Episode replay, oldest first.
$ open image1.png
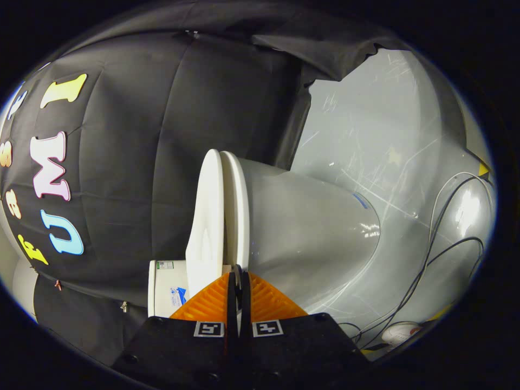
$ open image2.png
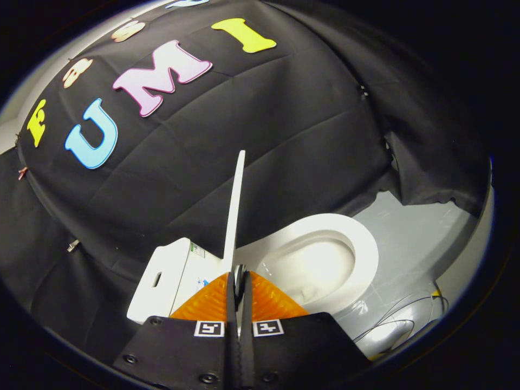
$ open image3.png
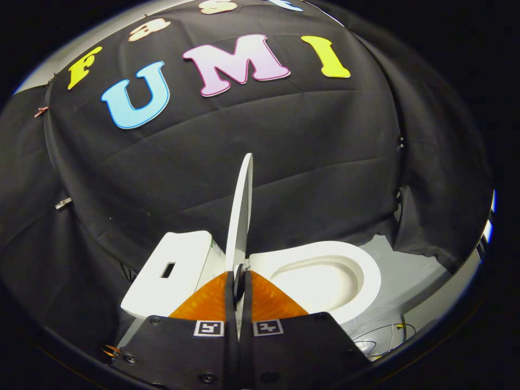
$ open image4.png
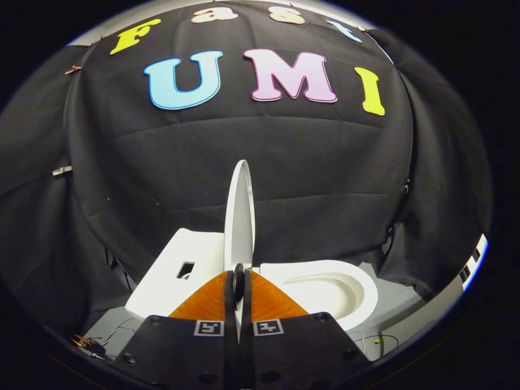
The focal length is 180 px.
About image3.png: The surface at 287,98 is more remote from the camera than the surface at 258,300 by 50 cm.
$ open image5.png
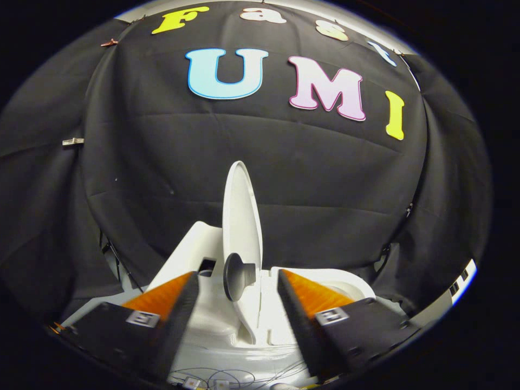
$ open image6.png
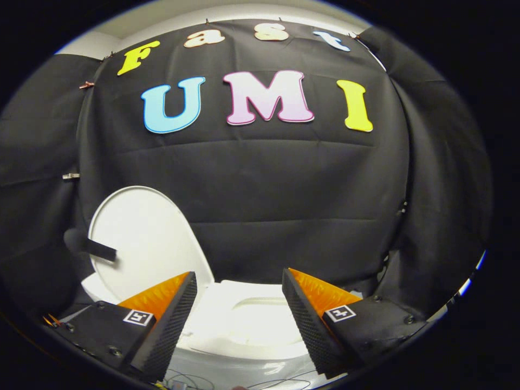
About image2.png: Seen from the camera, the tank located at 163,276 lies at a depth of 39 cm.
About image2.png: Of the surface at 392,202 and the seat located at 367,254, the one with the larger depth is the surface at 392,202.
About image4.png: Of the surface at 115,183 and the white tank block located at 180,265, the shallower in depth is the white tank block located at 180,265.
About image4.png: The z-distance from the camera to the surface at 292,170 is 71 cm.
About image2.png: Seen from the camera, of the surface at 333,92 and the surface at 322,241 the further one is the surface at 333,92.
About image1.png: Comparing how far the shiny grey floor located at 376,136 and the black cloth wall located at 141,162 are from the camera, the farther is the black cloth wall.
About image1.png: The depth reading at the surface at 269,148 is 73 cm.
